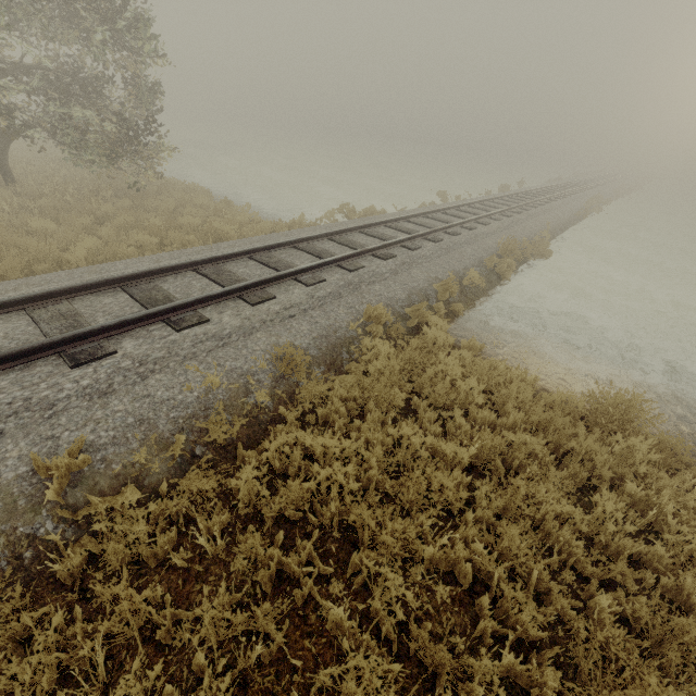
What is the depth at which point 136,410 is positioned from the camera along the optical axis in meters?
4.21

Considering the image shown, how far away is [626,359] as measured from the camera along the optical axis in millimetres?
7875

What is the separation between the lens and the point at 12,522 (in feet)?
10.2

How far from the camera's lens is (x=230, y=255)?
7.79 metres

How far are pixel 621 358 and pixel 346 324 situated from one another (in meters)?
6.42

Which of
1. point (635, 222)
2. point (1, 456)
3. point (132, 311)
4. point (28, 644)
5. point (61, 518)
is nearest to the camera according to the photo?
point (28, 644)

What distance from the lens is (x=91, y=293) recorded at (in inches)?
236

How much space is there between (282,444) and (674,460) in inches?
214

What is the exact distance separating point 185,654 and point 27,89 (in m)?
14.3

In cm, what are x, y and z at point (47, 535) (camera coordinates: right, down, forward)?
(-277, 173, 321)

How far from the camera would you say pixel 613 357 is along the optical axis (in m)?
7.89

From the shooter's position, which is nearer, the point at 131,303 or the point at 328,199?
the point at 131,303

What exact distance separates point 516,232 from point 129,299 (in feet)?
46.1

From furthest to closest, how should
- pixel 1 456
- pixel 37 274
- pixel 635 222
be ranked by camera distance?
pixel 635 222 > pixel 37 274 > pixel 1 456

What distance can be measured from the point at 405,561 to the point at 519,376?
391 centimetres

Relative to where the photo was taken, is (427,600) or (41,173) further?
(41,173)

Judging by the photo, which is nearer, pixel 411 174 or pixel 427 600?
pixel 427 600

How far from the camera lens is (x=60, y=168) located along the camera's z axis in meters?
14.8

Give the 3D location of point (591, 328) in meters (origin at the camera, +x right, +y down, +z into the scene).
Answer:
(6.33, -0.50, 9.06)

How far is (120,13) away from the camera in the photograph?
9742mm

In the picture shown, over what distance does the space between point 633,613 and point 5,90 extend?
59.5 feet
